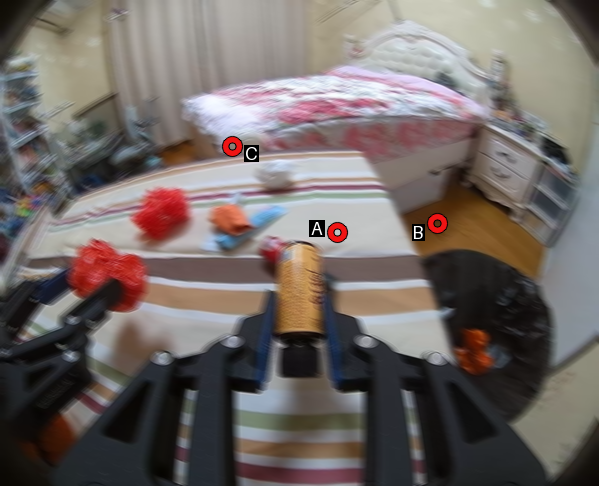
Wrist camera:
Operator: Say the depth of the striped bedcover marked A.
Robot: 23.3 centimetres.
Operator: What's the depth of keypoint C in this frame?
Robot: 50.4 centimetres.
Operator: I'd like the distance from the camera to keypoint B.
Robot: 115.7 centimetres.
